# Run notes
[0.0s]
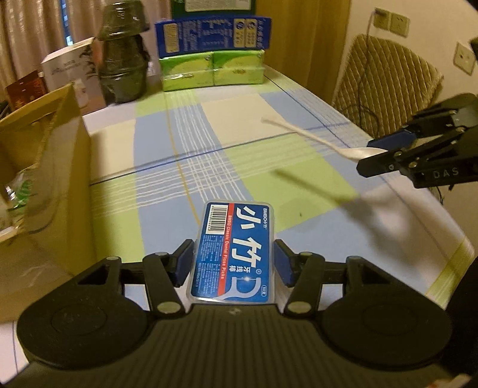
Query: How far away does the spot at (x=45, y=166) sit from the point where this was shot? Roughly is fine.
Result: 145 millimeters
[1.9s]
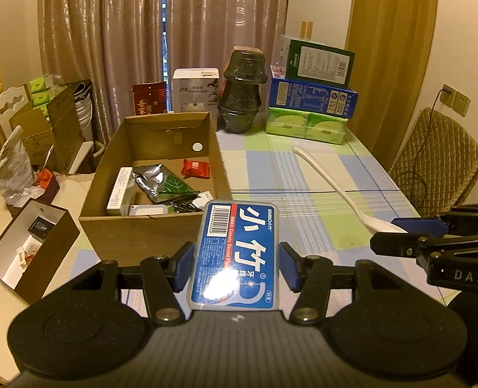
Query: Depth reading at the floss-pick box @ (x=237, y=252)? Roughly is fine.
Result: 140 millimeters
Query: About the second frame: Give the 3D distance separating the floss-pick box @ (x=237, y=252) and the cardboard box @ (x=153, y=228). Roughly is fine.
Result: 186 millimeters
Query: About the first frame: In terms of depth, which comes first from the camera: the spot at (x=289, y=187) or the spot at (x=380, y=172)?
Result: the spot at (x=380, y=172)
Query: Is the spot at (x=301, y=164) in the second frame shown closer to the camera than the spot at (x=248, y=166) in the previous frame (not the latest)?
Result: no
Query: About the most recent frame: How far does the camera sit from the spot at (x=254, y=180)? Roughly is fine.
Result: 564 millimeters
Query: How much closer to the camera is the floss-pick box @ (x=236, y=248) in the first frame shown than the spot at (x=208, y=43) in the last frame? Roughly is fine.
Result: 1201 millimeters
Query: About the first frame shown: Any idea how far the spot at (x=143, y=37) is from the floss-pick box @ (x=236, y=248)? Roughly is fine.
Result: 588 millimeters
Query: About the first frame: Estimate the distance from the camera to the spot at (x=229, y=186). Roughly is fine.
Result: 301 millimeters
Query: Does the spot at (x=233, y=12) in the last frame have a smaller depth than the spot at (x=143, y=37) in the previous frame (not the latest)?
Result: no
